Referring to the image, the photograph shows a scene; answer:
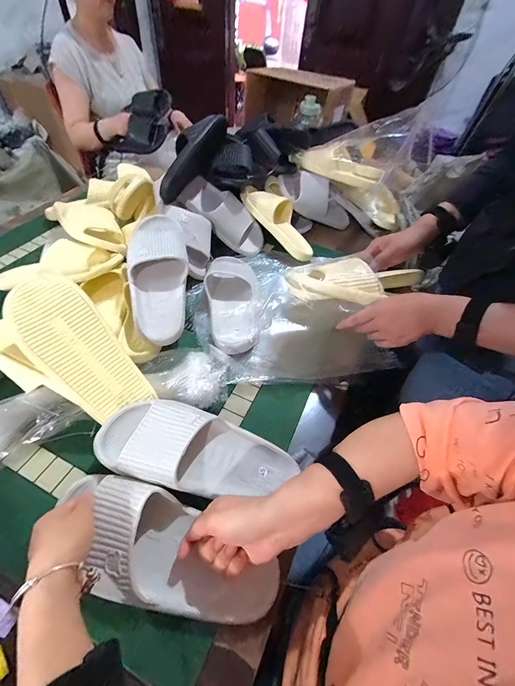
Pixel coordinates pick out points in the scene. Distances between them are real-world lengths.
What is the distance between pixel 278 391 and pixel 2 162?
7.904 feet

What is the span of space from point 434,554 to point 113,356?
439 millimetres

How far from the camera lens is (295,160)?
31.41 inches

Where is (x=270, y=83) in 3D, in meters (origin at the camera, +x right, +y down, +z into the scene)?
(0.051, -1.016, 1.128)

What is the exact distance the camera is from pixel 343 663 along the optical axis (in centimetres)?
25.1

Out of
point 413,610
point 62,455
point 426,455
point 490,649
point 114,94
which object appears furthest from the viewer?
point 114,94

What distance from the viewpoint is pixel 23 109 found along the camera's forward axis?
6.407 ft

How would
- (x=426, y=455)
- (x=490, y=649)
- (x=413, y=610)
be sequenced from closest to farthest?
(x=490, y=649), (x=413, y=610), (x=426, y=455)

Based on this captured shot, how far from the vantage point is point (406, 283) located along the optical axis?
1.841ft

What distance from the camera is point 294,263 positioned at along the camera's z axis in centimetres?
74.0

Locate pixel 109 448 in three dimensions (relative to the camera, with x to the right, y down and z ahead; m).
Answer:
(-0.195, 0.139, 0.379)

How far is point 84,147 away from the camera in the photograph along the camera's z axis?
47.06 inches

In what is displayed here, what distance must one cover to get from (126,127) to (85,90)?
25.0 centimetres

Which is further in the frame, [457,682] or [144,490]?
[144,490]

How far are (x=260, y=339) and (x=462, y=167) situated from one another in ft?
2.631

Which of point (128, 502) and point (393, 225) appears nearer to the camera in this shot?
point (128, 502)

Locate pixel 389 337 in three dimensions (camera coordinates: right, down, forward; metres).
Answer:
(0.204, -0.009, 0.443)

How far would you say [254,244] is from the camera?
30.37 inches

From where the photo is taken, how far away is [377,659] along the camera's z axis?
0.736ft

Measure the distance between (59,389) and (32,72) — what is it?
2533mm

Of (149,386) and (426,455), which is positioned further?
(149,386)

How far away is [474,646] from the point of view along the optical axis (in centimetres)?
17.9

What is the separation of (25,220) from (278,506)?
934 millimetres
